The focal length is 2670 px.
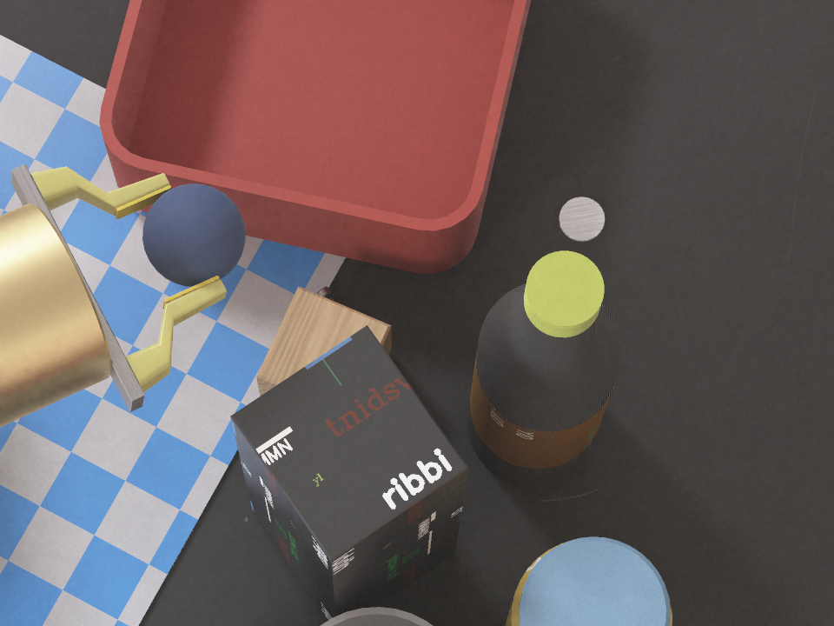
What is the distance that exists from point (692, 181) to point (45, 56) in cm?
31.7

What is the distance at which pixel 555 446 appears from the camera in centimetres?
115.5

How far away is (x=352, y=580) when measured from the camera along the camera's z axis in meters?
1.106

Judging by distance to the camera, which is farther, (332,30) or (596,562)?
(332,30)

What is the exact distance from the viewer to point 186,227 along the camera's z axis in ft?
3.334

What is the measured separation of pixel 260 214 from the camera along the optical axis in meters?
1.225

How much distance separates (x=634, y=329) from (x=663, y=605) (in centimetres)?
19.5

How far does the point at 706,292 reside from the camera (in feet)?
4.142

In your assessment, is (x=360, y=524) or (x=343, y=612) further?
(x=343, y=612)

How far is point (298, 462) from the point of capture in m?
1.042

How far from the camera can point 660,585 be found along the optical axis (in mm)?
1100

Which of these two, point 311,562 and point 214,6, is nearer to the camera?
point 311,562

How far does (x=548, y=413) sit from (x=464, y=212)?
0.437 feet

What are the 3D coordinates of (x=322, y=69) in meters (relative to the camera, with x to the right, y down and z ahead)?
(-0.045, -0.117, 1.283)

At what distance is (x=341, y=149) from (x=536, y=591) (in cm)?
27.3

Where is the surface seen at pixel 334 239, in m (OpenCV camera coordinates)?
(-0.038, -0.034, 1.238)

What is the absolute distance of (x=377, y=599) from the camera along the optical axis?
119.9 centimetres
